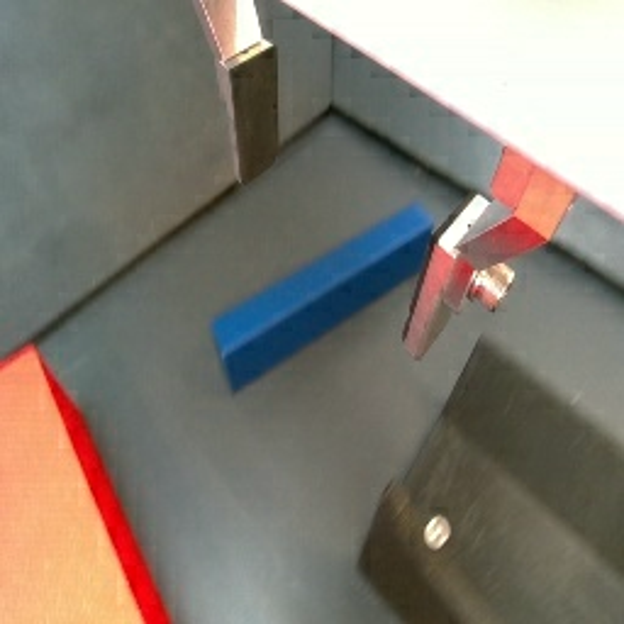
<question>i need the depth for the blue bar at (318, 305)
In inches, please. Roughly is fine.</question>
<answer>9 inches</answer>
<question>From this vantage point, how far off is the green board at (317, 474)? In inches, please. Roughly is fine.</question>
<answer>I don't see any green board in this image.</answer>
